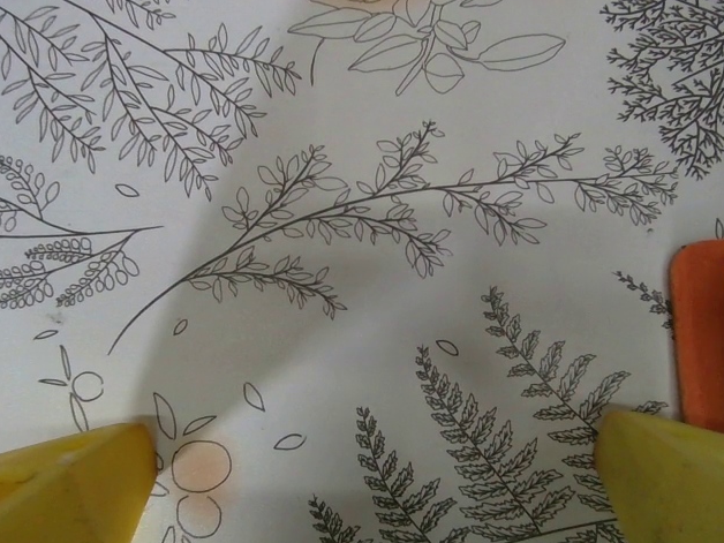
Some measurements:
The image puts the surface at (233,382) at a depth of 9.7 centimetres.
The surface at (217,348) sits 9.8 centimetres from the camera.
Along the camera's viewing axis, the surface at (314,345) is 9.7 centimetres out.
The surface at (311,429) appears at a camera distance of 9.5 centimetres.
